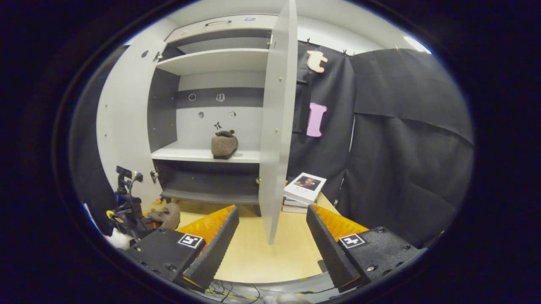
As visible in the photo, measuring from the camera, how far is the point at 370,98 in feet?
2.50

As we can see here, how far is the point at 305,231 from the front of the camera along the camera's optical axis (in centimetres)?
48.2

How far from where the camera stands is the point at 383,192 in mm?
671

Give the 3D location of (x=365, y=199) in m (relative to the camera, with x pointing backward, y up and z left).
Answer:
(-0.840, -0.405, -0.757)

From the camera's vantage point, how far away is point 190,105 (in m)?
0.60

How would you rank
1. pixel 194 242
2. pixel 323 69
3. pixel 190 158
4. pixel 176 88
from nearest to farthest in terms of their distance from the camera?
pixel 194 242 → pixel 190 158 → pixel 176 88 → pixel 323 69

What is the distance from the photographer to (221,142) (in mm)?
414

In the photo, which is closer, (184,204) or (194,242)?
(194,242)

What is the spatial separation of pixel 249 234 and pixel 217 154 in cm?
38.1

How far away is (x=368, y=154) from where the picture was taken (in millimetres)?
861

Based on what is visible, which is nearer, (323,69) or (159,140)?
(159,140)

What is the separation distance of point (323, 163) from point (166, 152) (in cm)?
111.7

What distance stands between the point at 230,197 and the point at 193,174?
1.002 feet

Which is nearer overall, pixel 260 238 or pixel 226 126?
pixel 260 238

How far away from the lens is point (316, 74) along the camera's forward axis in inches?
36.32

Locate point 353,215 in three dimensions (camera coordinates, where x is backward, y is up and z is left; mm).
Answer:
(-926, -610, -736)

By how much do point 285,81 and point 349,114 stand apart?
42.01 inches

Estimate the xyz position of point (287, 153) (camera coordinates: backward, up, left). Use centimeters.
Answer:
(-20.8, 0.2, -2.4)

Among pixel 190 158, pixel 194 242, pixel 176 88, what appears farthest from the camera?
pixel 176 88

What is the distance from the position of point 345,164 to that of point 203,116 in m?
1.20

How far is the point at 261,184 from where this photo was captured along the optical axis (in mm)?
418

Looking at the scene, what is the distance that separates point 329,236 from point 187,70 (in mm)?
820

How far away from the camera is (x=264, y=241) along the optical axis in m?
0.42
